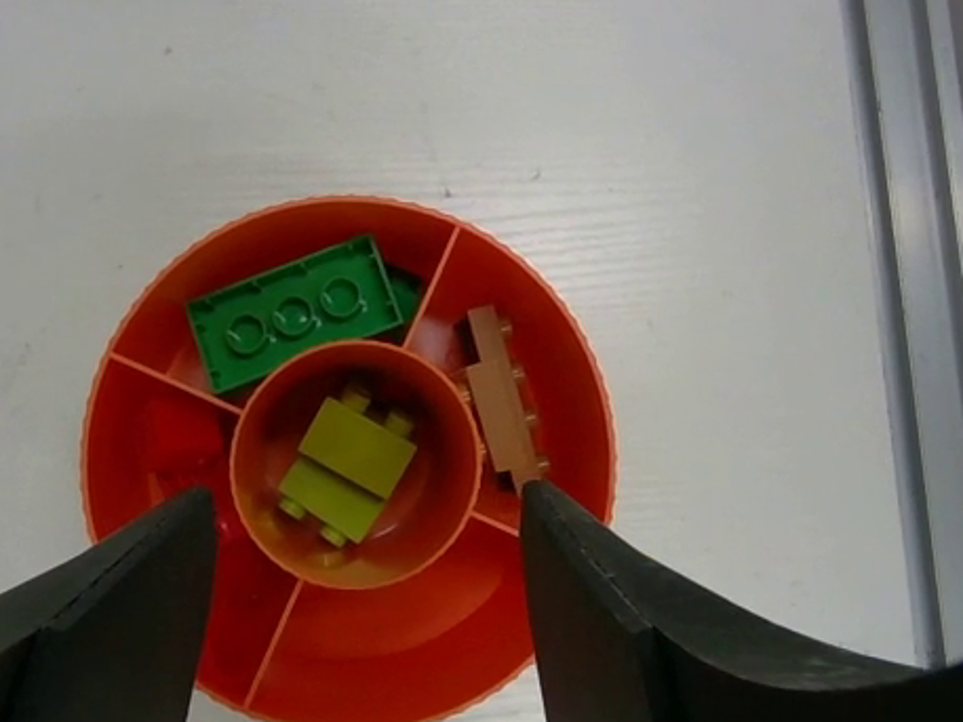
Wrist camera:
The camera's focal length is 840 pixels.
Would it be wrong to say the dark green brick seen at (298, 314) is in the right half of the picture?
Yes.

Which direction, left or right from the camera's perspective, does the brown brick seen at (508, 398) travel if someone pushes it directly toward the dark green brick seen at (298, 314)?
Left.

